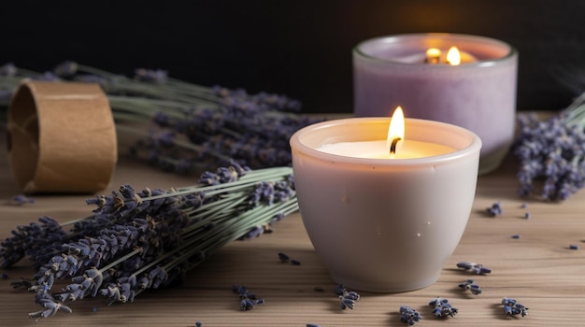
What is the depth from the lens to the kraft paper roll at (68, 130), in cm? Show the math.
Edge pixels: (62, 82), (62, 193)
True span parallel to the image plane ≈ 6.1 cm
Span in the image = 193 − 82 = 111 px
Focal length ≈ 1380 px
Depth = focal length × true span ÷ span in the image = 1380 × 6.1 ÷ 111 = 75.8 cm
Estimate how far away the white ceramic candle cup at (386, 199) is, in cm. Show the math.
Edge pixels: (293, 180), (477, 180)
True span parallel to the image plane ≈ 8.1 cm
Span in the image = 477 − 293 = 184 px
Depth = focal length × true span ÷ span in the image = 1380 × 8.1 ÷ 184 = 60.8 cm
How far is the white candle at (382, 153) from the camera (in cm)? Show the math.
Edge pixels: (317, 149), (455, 149)
True span parallel to the image plane ≈ 6.5 cm
Span in the image = 455 − 317 = 138 px
Depth = focal length × true span ÷ span in the image = 1380 × 6.5 ÷ 138 = 65.0 cm
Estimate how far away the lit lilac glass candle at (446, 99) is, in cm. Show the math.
Edge pixels: (354, 103), (516, 103)
True span parallel to the image plane ≈ 9.2 cm
Span in the image = 516 − 354 = 162 px
Depth = focal length × true span ÷ span in the image = 1380 × 9.2 ÷ 162 = 78.4 cm
